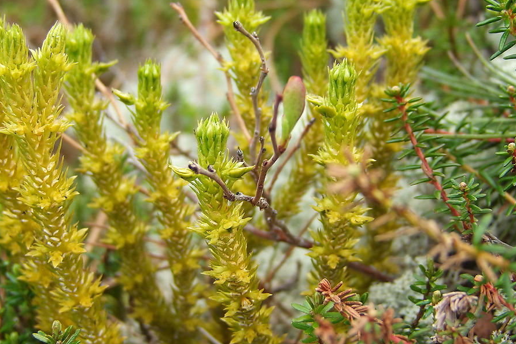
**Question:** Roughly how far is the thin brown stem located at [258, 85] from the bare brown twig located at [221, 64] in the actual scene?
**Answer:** Straight line: 1.8 cm.

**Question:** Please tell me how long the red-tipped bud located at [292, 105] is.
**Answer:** Around 1.2 cm long.

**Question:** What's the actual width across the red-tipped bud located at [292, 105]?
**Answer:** Probably around 0.4 cm.

